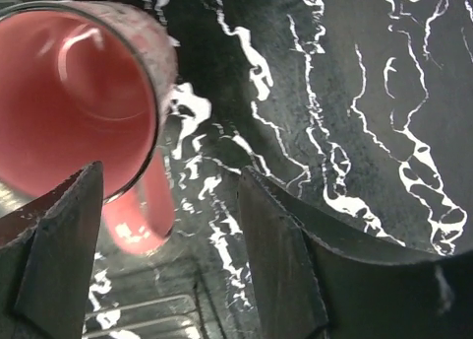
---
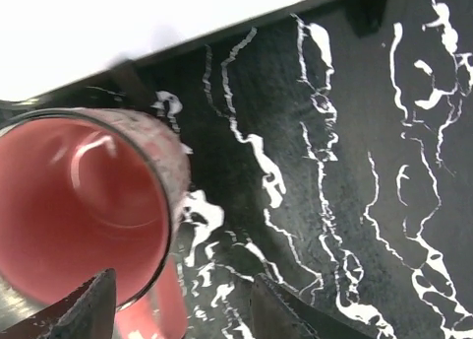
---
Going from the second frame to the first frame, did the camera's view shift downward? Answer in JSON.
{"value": "yes"}
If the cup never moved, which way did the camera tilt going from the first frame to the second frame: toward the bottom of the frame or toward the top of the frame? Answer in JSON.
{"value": "toward the top of the frame"}
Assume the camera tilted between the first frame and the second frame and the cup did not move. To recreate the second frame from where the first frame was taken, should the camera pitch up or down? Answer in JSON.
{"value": "up"}
